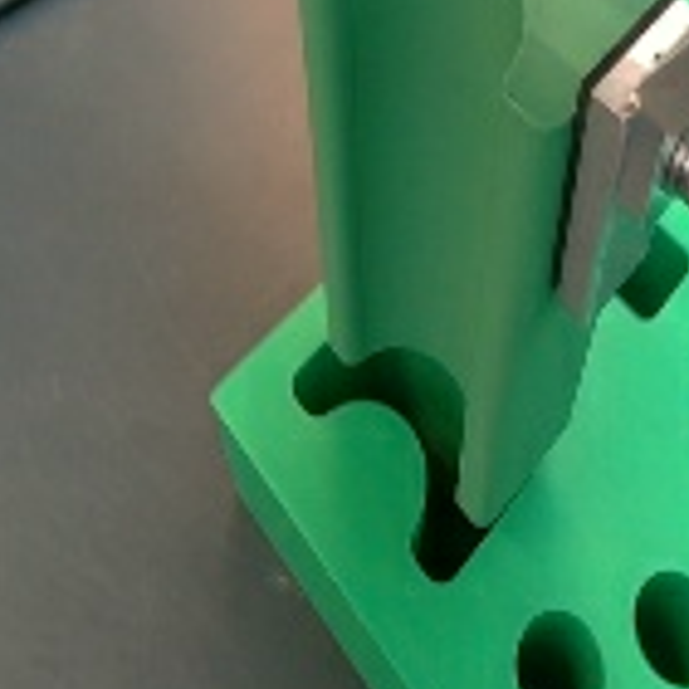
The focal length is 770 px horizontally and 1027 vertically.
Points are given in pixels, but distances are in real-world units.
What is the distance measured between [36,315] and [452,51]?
0.672ft

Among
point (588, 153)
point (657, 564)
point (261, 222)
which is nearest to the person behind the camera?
point (588, 153)

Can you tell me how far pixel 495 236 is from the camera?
0.119m

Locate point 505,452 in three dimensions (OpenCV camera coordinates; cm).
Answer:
(3.4, 1.7, 15.8)

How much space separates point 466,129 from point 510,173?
0.116 feet

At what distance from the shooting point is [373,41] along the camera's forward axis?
0.458ft

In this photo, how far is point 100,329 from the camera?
0.939 ft

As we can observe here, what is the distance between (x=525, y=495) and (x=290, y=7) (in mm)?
219

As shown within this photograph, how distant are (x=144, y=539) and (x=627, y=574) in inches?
5.92

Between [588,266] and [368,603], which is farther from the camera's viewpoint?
[368,603]

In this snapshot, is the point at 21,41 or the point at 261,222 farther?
the point at 21,41

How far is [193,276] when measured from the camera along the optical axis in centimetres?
29.4

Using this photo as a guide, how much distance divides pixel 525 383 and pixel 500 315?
0.020 meters

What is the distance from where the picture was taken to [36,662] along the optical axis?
243mm

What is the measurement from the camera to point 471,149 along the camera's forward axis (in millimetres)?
144

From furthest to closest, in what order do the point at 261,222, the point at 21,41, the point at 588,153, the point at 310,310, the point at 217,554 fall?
the point at 21,41, the point at 261,222, the point at 217,554, the point at 310,310, the point at 588,153

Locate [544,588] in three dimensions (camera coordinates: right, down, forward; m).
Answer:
(0.051, 0.047, 0.193)

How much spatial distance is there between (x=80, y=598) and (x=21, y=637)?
0.059ft

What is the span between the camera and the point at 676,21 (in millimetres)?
107

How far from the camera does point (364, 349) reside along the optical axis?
196 mm

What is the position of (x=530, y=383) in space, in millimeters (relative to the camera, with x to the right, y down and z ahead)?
(37, 6, 147)

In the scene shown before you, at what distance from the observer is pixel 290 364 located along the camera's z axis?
0.221 meters

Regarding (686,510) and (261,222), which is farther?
(261,222)
